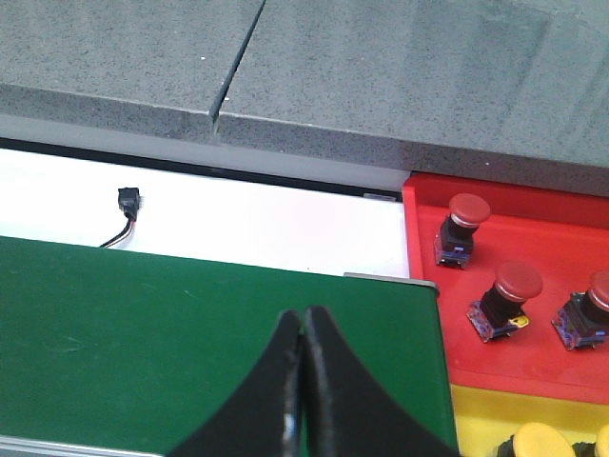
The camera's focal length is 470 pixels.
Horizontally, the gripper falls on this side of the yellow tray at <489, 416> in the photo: left
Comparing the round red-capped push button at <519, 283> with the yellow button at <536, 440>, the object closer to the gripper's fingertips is the yellow button.
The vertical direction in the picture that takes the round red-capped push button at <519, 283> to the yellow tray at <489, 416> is down.
